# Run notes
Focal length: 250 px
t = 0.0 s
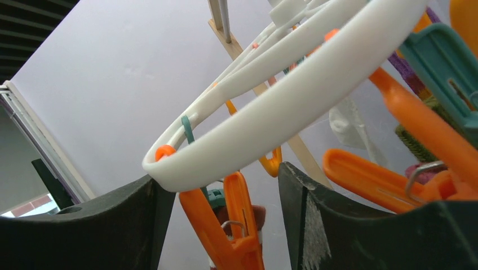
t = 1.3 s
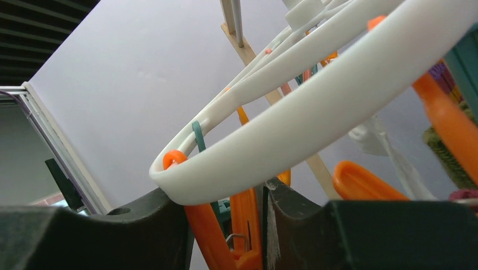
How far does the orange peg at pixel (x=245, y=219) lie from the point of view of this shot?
around 12.0 centimetres
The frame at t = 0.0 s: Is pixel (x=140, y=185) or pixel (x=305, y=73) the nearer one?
pixel (x=305, y=73)
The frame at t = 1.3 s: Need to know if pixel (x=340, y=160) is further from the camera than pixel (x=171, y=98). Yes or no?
no
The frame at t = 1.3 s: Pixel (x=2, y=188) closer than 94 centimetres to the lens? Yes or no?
no
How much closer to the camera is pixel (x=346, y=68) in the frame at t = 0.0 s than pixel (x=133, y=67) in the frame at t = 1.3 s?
62.6 centimetres
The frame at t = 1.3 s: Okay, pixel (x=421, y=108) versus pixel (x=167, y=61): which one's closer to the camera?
pixel (x=421, y=108)
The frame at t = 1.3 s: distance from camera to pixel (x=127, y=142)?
around 73.8 centimetres
